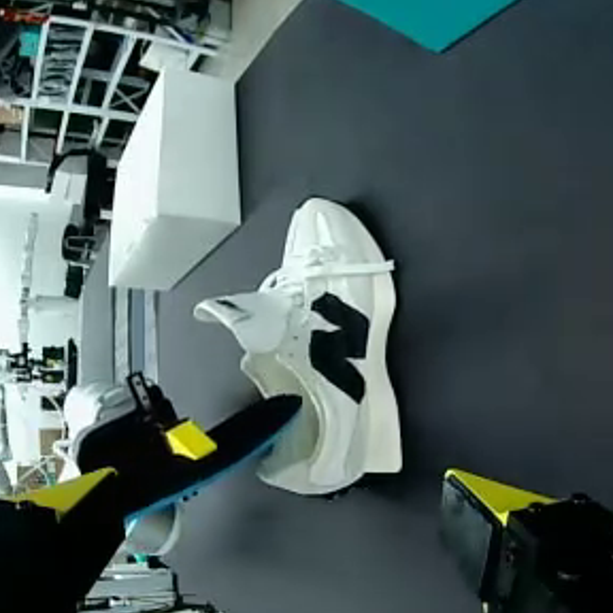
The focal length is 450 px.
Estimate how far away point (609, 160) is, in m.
0.230
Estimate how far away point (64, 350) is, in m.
3.819
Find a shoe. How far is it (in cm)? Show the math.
Location: (309, 333)
Opposite edges: (282, 261), (367, 470)
Size in pixels = √((367 - 282)² + (470 - 261)²) = 226 px
Actual size ≈ 20.9 cm
Distance = focal length × actual size / size in pixels = 450 × 20.9 / 226 = 41.6 cm
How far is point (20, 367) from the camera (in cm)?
164.9
